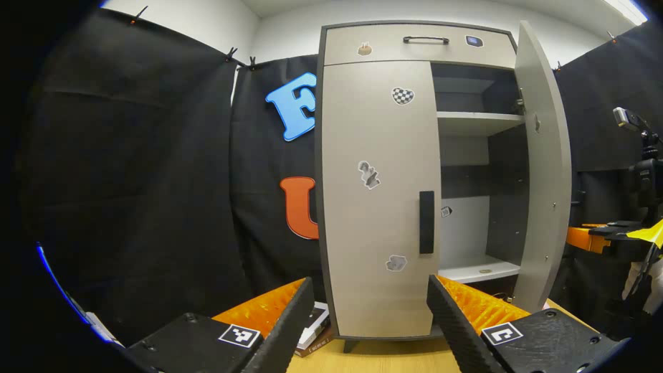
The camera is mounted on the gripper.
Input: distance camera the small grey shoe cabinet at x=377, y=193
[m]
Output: About 0.457 m.
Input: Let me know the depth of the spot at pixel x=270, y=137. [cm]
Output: About 102.8 cm.
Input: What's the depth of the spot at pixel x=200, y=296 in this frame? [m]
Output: About 0.739 m.
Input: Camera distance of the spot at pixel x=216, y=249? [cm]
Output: About 87.5 cm.
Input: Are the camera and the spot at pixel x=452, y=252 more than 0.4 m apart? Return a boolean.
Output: True
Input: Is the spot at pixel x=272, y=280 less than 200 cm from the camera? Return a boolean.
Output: True
